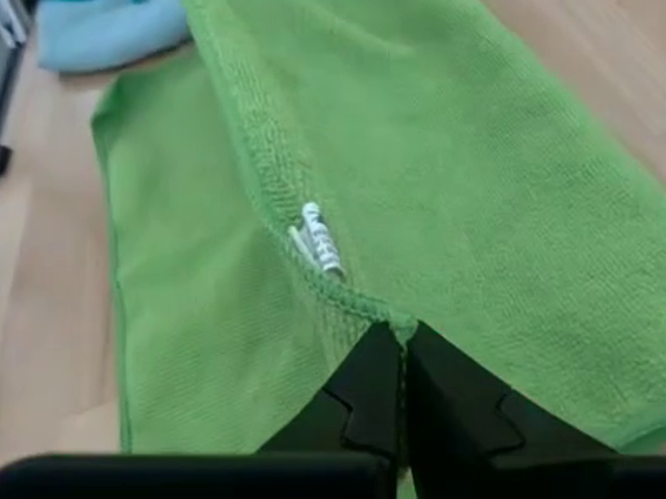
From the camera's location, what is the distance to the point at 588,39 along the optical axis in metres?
0.224

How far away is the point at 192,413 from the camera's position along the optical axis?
0.677ft

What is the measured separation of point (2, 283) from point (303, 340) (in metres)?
0.195

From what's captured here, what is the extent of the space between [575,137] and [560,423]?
153 millimetres

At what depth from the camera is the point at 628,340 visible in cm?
15.1

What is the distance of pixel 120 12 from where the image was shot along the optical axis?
14.69 inches

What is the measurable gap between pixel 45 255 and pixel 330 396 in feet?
0.893

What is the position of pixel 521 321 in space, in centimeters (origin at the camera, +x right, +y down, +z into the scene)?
(6.0, 2.3, 16.9)

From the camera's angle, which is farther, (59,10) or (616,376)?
(59,10)

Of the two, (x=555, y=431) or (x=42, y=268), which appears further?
(x=42, y=268)

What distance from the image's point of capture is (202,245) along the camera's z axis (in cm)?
25.0

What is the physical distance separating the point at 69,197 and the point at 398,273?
0.217 meters

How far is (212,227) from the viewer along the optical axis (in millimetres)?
253

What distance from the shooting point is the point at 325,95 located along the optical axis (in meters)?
0.243

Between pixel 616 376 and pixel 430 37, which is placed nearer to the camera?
pixel 616 376

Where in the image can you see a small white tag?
[320, 242]

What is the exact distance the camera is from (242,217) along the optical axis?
24.7 centimetres

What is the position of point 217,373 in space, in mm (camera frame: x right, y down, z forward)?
(-45, 49, 211)
